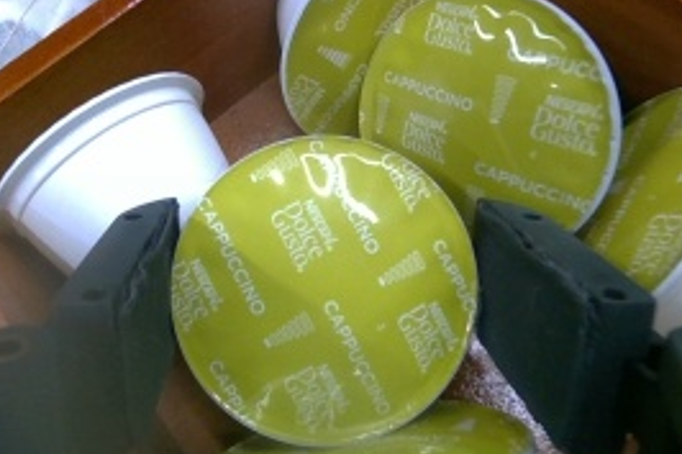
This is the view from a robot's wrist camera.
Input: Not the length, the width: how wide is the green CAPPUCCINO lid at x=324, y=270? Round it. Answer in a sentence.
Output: To fit around the green CAPPUCCINO lid at x=324, y=270, the fingers should spread 5 cm.
